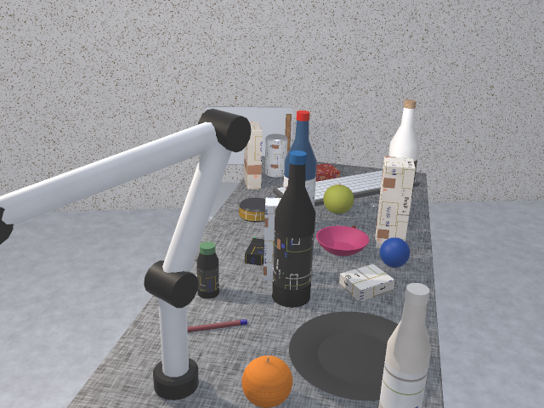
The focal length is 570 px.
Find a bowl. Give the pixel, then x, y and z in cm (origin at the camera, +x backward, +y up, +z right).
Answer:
[342,240], at (-134.1, -8.6, 16.8)

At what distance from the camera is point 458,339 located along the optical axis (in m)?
2.474

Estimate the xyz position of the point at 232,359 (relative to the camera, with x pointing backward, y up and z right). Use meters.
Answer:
(-0.949, -0.260, -0.065)

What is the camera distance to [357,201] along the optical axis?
1578 millimetres

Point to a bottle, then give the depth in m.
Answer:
(207,271), 1.089 m

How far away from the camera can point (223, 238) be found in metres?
1.350

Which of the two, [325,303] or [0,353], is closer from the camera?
[325,303]

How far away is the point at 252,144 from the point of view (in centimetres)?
158.0

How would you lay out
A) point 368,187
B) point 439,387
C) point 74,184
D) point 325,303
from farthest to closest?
1. point 368,187
2. point 325,303
3. point 439,387
4. point 74,184

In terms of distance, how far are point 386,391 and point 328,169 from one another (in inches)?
39.47

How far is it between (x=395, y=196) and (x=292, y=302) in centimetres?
36.2

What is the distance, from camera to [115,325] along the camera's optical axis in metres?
2.525

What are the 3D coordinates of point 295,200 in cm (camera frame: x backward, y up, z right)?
(-101.7, 0.7, 4.2)

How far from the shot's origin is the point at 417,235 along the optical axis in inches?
54.65

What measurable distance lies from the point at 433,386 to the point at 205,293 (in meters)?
0.460

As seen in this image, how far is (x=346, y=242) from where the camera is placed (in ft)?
4.382

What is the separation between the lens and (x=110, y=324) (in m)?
2.536

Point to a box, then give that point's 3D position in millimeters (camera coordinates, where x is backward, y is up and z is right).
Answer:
[253,158], at (-1597, 128, -51)

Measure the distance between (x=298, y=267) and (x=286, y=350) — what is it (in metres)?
0.160

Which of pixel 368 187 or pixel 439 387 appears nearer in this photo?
pixel 439 387

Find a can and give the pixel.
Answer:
(275, 155)
